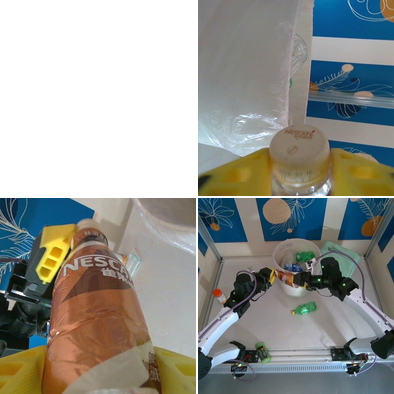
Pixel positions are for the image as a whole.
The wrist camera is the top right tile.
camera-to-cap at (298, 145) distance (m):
0.086
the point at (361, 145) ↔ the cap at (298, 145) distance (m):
0.792
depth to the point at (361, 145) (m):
0.779
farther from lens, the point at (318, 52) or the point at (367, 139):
point at (367, 139)
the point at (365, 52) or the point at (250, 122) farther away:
point at (365, 52)
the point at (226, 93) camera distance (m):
0.137
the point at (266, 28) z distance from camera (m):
0.133
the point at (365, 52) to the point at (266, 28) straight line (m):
0.550
